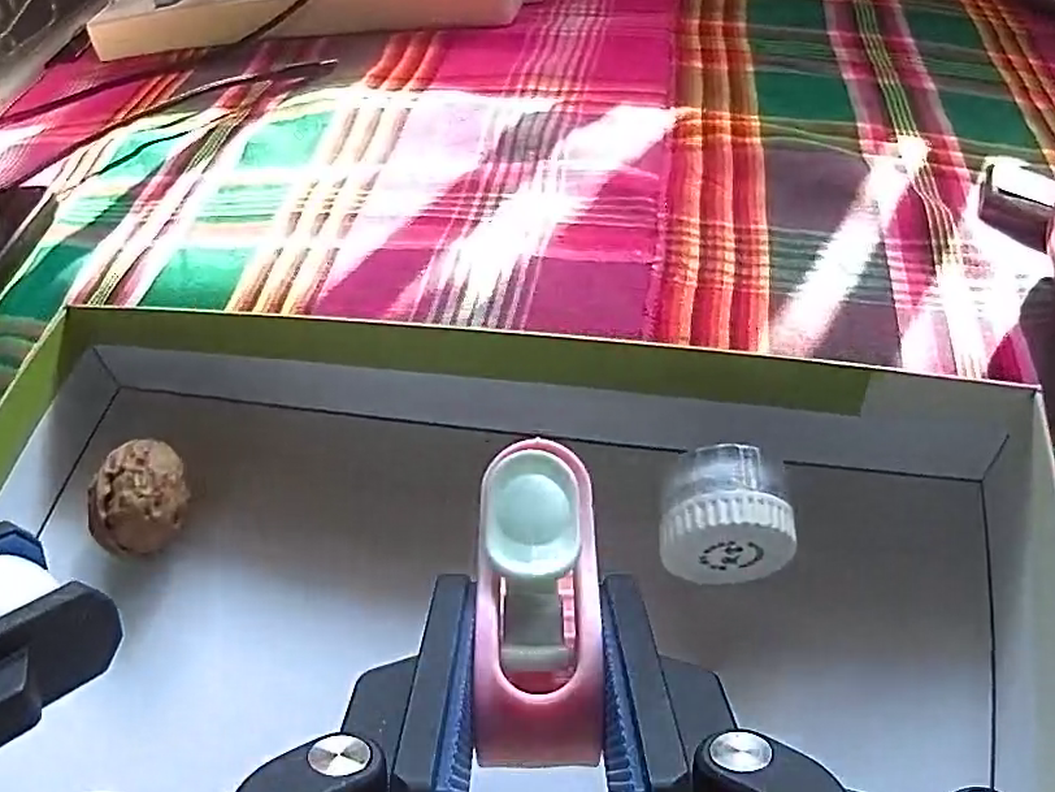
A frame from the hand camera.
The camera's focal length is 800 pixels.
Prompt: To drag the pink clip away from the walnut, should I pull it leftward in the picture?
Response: no

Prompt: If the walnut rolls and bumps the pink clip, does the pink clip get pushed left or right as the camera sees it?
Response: right

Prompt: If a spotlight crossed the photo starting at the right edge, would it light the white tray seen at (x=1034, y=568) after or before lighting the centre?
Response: before

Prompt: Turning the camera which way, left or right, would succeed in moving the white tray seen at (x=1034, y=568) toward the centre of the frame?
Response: right

